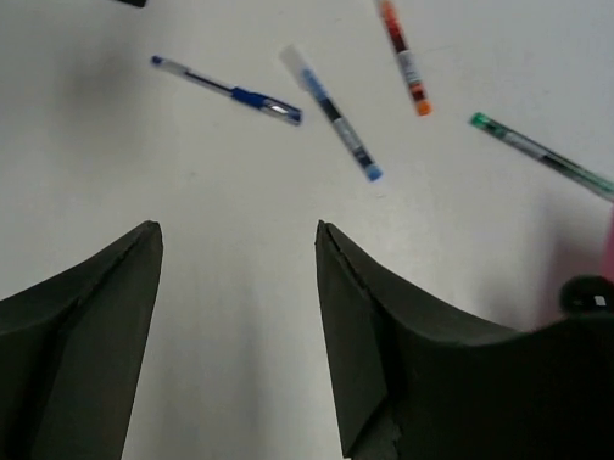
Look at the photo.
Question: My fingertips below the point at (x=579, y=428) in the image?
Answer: No

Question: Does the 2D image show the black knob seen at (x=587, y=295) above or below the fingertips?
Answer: Below

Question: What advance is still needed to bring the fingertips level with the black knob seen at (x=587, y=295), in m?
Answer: About 0.028 meters

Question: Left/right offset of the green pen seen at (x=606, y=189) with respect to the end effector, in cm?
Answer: Right: 26.6 centimeters

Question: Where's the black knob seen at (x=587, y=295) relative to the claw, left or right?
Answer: Right

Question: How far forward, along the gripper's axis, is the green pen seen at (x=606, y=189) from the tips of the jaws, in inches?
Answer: About 5.5 inches

